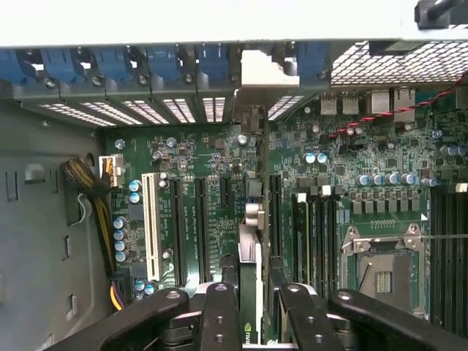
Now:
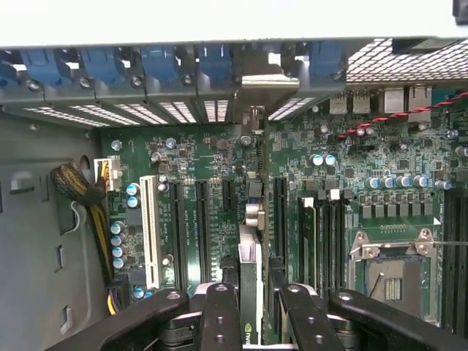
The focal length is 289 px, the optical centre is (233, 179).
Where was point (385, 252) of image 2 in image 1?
[376, 246]
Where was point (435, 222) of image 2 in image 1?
[422, 218]
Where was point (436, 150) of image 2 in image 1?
[422, 149]
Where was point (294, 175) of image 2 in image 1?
[288, 172]
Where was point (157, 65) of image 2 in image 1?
[162, 65]
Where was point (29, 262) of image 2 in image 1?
[40, 249]
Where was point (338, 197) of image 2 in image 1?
[329, 193]
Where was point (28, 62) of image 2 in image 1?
[48, 61]
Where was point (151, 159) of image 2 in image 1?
[153, 157]
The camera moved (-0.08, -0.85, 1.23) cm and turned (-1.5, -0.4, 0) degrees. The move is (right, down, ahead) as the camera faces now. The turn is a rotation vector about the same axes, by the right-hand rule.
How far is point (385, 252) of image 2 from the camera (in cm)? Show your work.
Same point in image 1: (376, 246)
Lens distortion: small
Corrected for the turn = (376, 246) rotated by (1.5, 0.4, 0) degrees = (378, 238)
Parallax in y = 238 − 252 = -14 px
Pixels from centre = 238 − 179 = 59 px
Depth = (focal length × move down − pixels from centre × move ahead) ÷ parallax = (289 × (-0.85) − 59 × 1.23) ÷ (-14) = (-245.65 − 72.57) ÷ (-14) = -318.22 ÷ (-14) = 22.7 cm
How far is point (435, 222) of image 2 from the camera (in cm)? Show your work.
Same point in image 1: (422, 218)
Lens distortion: small
Corrected for the turn = (422, 218) rotated by (1.5, 0.4, 0) degrees = (424, 210)
Parallax in y = 210 − 222 = -12 px
Pixels from centre = 210 − 179 = 31 px
Depth = (focal length × move down − pixels from centre × move ahead) ÷ parallax = (289 × (-0.85) − 31 × 1.23) ÷ (-12) = (-245.65 − 38.13) ÷ (-12) = -283.78 ÷ (-12) = 23.6 cm
